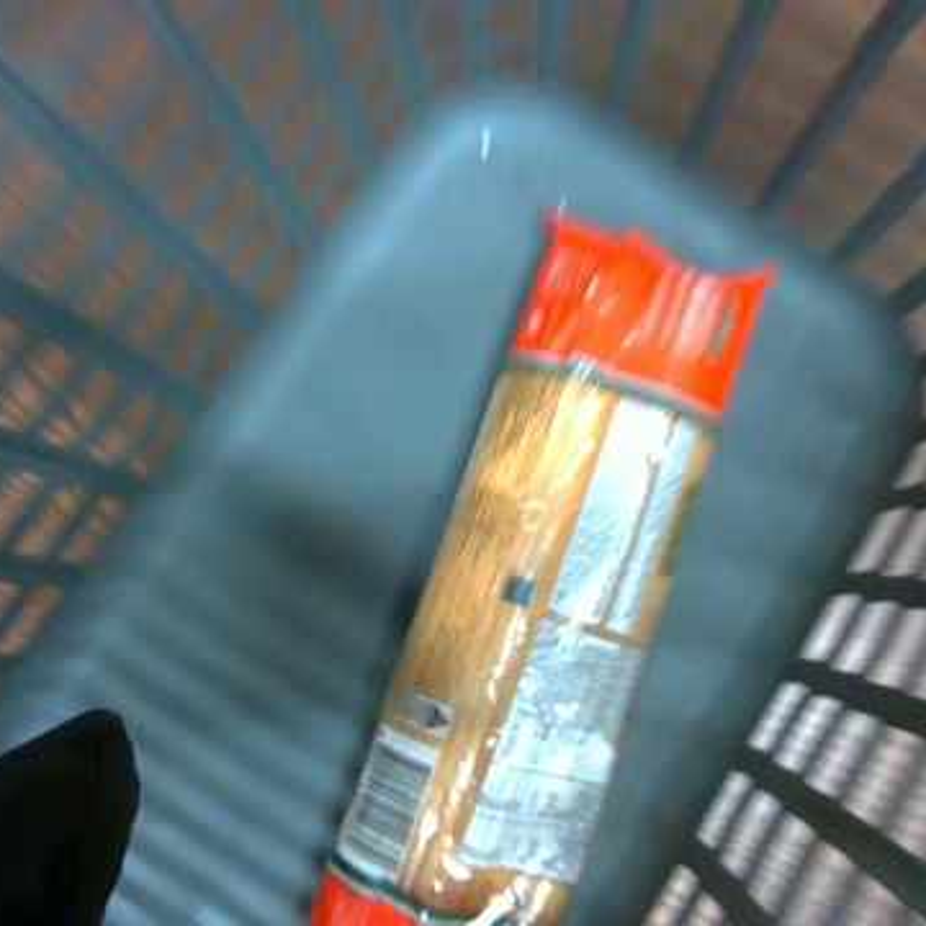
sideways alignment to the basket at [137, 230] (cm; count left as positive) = 11
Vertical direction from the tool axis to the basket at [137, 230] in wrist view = up
